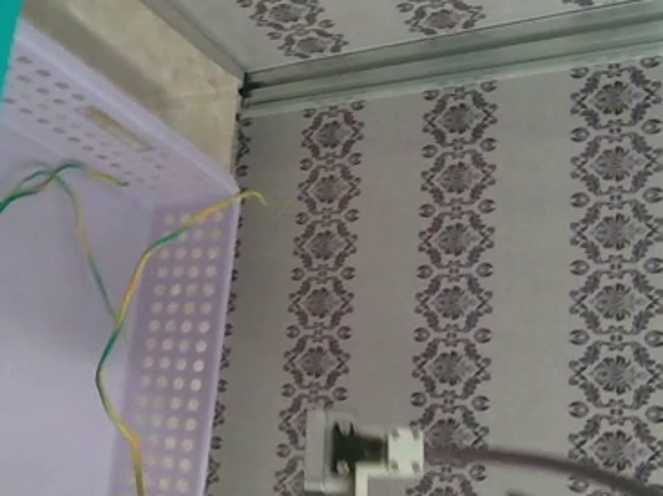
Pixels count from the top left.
Quick check: how far is point (296, 352) from point (283, 241) in inches? Leave out the unit. Answer: 4.7
Measure point (66, 290) to point (279, 57), straight line. Give it in inches. Leave out the unit. Answer: 14.9
Is the camera closer to point (169, 326) than to point (279, 57)? Answer yes or no. Answer: yes
Depth-wise, how much farther is point (283, 241) than point (602, 455) in inches? Leave out the unit. Answer: 6.5
distance camera point (296, 352)
Give it in inches. Leave out the unit. Answer: 28.2
Depth to point (341, 154), please. Give it in inches. Leave out the unit. Answer: 29.7
Checking: how far is point (66, 290) from my camera right now in inches? Leave out the unit. Answer: 19.2
